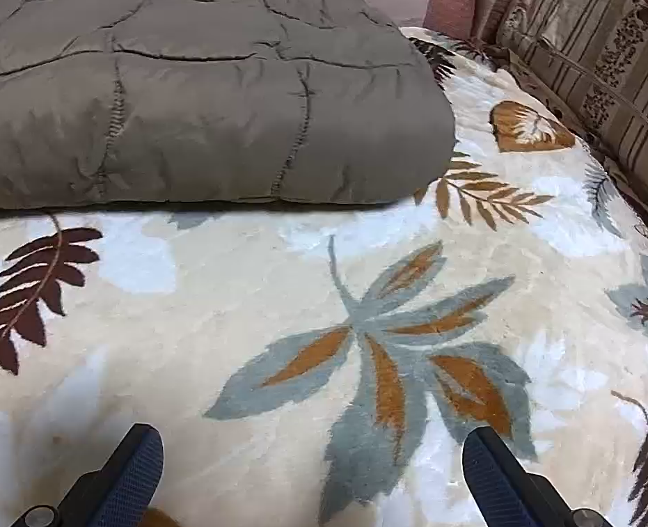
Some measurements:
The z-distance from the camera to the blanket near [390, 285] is 22.6cm.
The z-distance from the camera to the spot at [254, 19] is 24.4cm.
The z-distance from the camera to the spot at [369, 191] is 24.8cm.
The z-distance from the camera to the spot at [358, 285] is 22.3cm.
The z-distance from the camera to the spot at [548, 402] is 18.4cm.
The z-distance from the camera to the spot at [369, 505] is 14.7cm.
